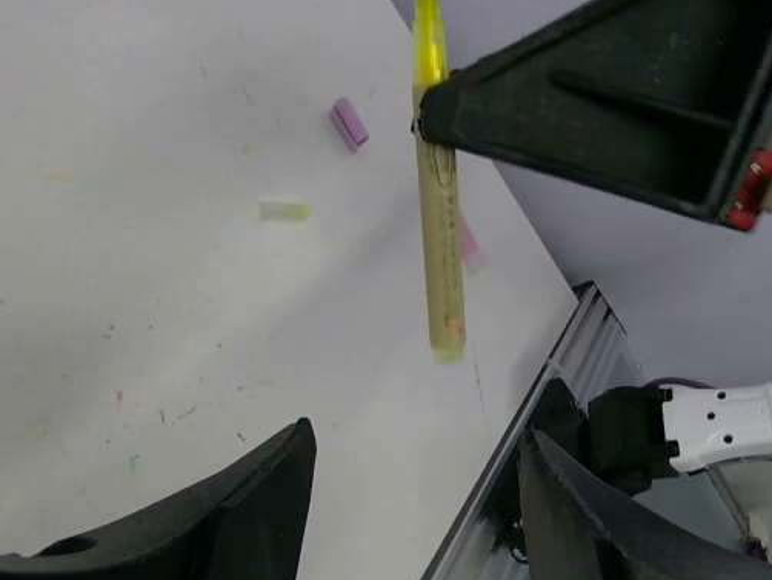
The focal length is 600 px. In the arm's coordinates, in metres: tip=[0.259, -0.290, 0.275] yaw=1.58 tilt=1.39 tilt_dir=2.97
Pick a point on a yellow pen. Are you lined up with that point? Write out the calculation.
Yellow pen: at (434, 160)
Where the gripper would land if lowered vertically: (97, 545)
Gap right in the picture ≈ -0.009 m (as if seen from straight overhead; perspective puts the point's pixel right of the landing spot)
Gap up in the picture ≈ 0.074 m
Picture right, in the arm's axes = (cos(yaw), sin(yaw)) = (cos(1.58), sin(1.58)) = (-0.009, 1.000)
Picture up, in the arm's axes = (-sin(yaw), cos(yaw)) = (-1.000, -0.009)
Move = gap right × picture right + gap up × picture up = -0.009 × (-0.009, 1.000) + 0.074 × (-1.000, -0.009) = (-0.074, -0.010) m
Target = tip + move = (0.259, -0.290) + (-0.074, -0.010) = (0.185, -0.300) m
Distance to move = √((-0.074)² + (-0.010)²) = 0.075 m
Lined up (within 0.02 m)? 0.075 ≥ 0.02, so no
